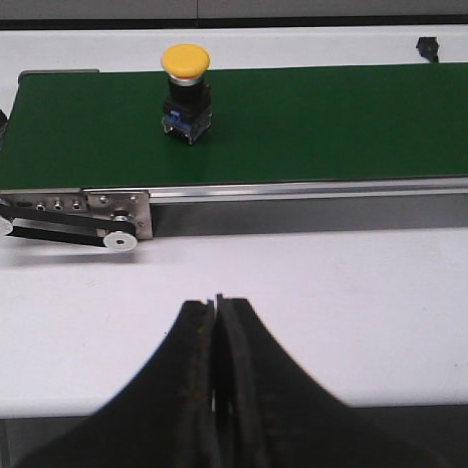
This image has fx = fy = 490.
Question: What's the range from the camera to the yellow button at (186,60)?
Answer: That's 37.8cm.

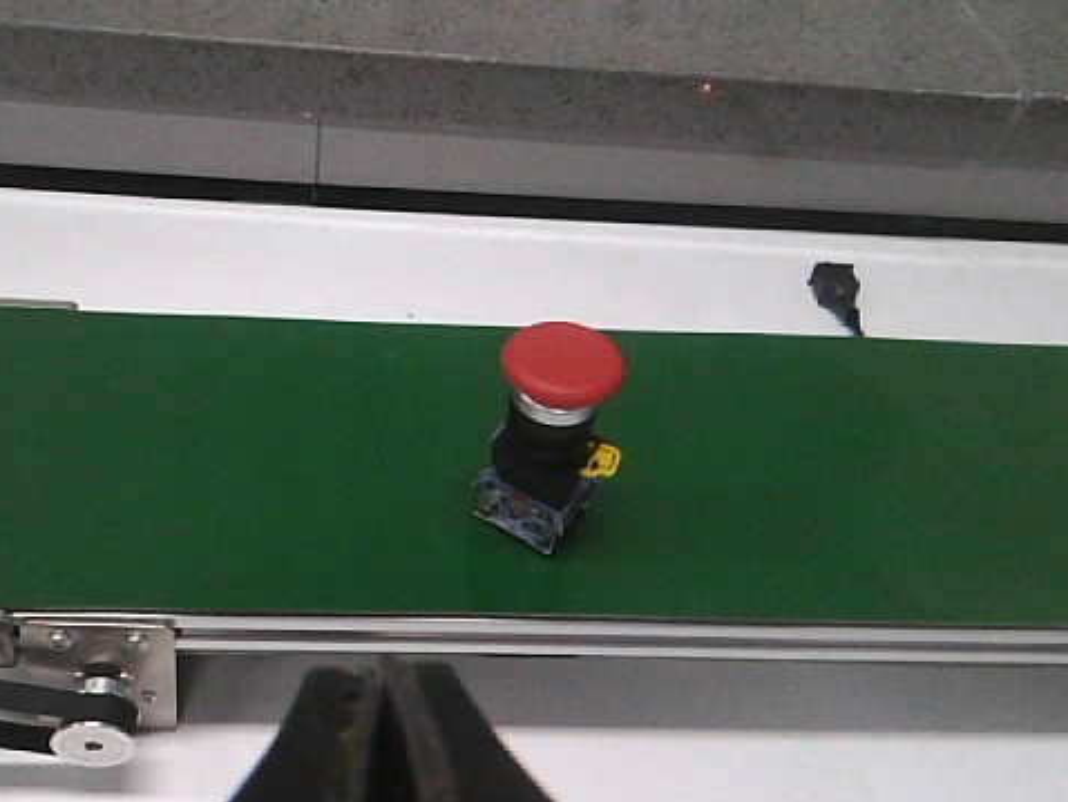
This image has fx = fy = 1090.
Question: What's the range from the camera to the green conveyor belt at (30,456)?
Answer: That's 39.7cm.

